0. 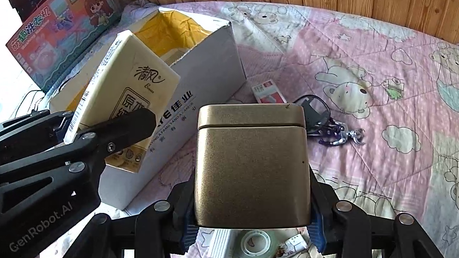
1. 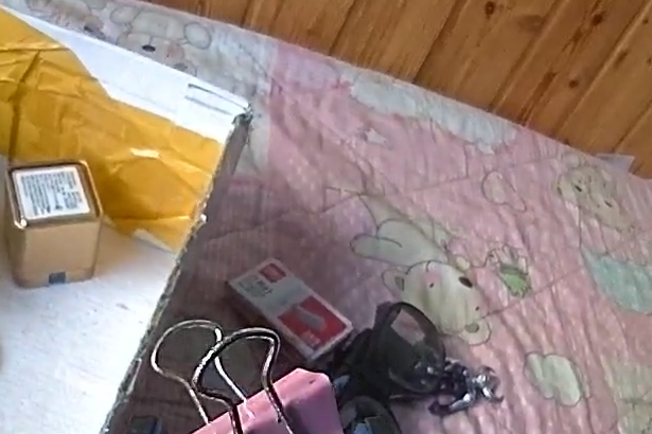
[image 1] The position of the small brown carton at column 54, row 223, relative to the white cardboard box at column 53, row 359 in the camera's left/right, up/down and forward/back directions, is 0.003 m right, 0.070 m up and 0.007 m back.
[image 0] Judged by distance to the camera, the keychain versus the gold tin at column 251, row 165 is farther.
